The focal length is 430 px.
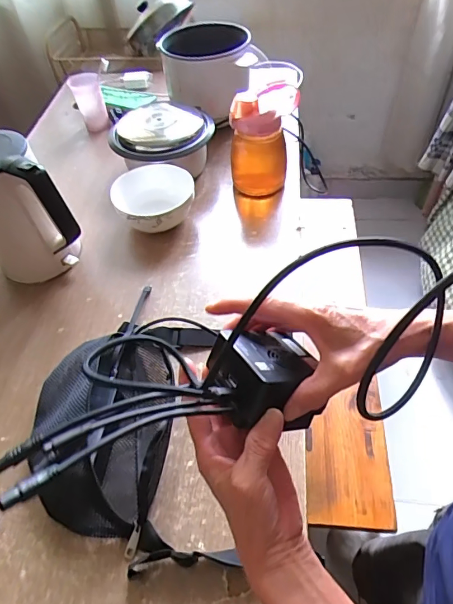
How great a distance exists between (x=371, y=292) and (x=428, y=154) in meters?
0.505

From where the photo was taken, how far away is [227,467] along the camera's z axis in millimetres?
315

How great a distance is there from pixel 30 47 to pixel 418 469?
185.1 cm

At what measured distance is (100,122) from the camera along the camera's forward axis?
104.8 centimetres

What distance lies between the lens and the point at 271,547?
30.1 centimetres

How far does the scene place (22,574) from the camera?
50.4cm

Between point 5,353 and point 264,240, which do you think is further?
point 264,240

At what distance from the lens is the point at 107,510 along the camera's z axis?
0.492m

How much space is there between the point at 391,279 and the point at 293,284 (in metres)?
0.482

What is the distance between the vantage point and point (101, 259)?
0.791m

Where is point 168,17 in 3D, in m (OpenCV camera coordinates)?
(-0.166, -0.806, 1.213)

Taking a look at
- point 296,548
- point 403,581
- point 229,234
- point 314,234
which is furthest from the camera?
point 314,234

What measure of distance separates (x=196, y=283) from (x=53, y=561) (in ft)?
1.465

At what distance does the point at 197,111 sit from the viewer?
35.45 inches

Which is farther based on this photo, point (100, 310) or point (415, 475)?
point (415, 475)

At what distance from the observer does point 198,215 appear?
2.852 feet

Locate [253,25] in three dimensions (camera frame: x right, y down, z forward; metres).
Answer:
(0.087, -0.891, 1.379)

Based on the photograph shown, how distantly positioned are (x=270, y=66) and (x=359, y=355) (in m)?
1.109

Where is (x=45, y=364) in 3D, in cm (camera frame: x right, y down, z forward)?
(-27.6, 9.5, 65.1)

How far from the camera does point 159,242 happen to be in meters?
0.826

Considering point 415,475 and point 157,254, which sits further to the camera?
point 415,475

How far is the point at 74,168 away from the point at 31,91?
92.2cm

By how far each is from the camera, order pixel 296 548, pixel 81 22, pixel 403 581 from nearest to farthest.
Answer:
1. pixel 296 548
2. pixel 403 581
3. pixel 81 22
